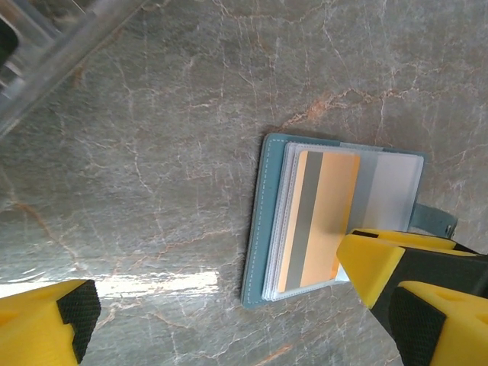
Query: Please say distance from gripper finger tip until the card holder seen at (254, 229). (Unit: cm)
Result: Roughly 8 cm.
